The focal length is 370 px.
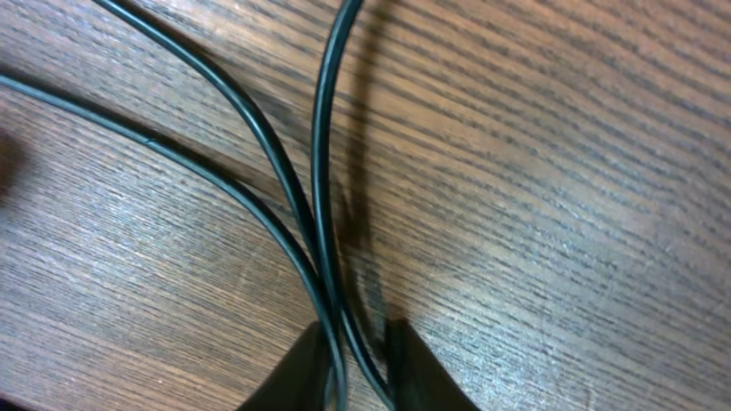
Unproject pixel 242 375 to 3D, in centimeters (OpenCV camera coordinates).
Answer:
(-3.4, 4.8, 10.5)

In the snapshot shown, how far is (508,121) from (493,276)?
0.036m

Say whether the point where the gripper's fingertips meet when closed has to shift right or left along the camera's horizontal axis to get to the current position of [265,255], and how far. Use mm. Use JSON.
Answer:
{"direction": "left", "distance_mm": 23}

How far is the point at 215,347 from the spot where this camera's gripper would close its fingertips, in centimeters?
4.1

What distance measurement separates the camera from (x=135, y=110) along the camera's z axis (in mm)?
79

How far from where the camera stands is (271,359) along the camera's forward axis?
10.2 centimetres

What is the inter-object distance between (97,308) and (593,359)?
0.132m

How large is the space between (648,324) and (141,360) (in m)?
0.135

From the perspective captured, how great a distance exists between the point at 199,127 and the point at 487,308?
79 millimetres

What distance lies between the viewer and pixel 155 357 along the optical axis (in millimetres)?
105

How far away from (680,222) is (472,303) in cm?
4.8

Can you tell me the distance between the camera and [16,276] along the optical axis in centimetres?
9.8

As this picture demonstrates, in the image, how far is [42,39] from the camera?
75 mm

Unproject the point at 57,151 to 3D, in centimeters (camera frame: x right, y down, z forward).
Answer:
(-6.9, -1.2, 8.4)

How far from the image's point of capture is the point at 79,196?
8.8cm

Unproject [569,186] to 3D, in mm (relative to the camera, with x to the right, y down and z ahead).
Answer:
(44, -4, 79)

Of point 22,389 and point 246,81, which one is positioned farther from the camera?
point 22,389

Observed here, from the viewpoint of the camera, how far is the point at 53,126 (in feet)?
0.268

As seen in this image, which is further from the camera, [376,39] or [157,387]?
[157,387]

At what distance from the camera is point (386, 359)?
0.098 metres

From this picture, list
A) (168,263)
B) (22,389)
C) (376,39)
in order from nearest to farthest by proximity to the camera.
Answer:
(376,39), (168,263), (22,389)

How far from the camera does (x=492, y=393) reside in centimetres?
10.1

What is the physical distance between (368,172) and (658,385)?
0.095 metres

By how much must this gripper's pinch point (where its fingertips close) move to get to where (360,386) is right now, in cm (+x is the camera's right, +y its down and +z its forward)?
(0.0, 1.6, 0.8)

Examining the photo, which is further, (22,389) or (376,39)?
(22,389)

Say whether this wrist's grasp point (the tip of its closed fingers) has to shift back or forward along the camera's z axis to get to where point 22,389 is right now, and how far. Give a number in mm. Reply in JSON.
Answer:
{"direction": "forward", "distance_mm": 18}

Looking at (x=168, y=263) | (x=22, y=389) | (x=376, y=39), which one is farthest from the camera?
(x=22, y=389)
